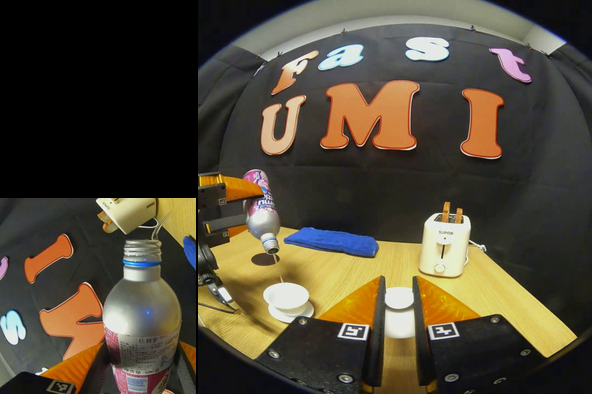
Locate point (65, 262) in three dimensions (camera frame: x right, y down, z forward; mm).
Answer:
(-147, -162, 660)

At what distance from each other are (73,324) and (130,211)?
49.9cm

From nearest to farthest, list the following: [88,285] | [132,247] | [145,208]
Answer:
[132,247], [145,208], [88,285]

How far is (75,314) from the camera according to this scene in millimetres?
600

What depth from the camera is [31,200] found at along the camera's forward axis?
2.346ft

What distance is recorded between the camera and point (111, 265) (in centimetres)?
56.8

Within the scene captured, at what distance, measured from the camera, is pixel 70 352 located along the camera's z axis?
23.31 inches

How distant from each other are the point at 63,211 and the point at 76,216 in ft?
0.388

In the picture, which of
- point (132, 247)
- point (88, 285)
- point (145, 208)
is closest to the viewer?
point (132, 247)

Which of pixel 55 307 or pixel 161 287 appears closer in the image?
pixel 161 287

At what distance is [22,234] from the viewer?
0.846m

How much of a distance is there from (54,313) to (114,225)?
1.550 ft

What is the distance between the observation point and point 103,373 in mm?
125

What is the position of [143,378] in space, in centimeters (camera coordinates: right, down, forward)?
(3.3, 8.2, 11.2)

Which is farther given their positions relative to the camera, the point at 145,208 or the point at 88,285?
the point at 88,285

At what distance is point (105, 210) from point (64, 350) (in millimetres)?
604

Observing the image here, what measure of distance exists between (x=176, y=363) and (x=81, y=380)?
87 millimetres

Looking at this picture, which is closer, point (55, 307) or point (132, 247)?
point (132, 247)

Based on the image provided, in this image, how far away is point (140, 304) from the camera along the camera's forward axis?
0.307 feet

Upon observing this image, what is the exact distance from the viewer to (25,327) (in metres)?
0.733

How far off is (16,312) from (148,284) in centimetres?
84.9

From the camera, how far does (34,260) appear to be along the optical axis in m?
0.761

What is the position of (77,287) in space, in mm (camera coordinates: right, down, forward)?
(-81, -39, 615)
